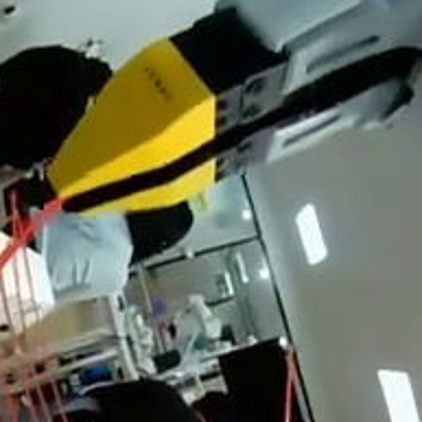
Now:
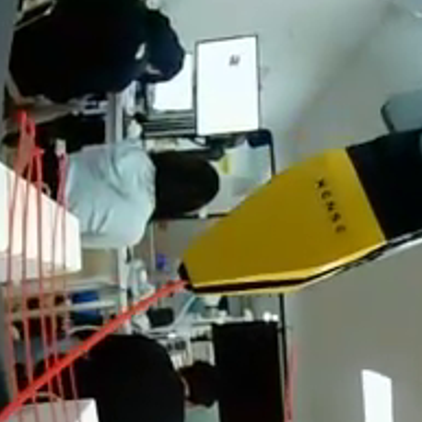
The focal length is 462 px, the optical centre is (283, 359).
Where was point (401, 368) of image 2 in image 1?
[414, 358]
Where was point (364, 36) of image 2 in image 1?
hidden
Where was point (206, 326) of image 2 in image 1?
[213, 360]
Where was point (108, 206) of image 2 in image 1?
[86, 256]
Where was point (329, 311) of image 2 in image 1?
[329, 318]
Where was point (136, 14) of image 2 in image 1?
[76, 66]
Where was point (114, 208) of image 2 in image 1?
[93, 257]
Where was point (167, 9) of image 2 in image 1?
[105, 56]
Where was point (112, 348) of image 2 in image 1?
[121, 394]
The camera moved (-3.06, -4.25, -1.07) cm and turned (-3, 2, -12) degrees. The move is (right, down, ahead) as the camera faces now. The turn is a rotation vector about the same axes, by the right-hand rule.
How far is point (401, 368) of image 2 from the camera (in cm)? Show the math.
Match in image 1: (414, 358)
Lens distortion: too large to triangulate
Depth by eye ≈ 361.4 cm
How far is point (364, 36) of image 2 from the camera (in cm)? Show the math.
Match in image 1: hidden, so can't triangulate
Depth by eye ≈ 328.5 cm
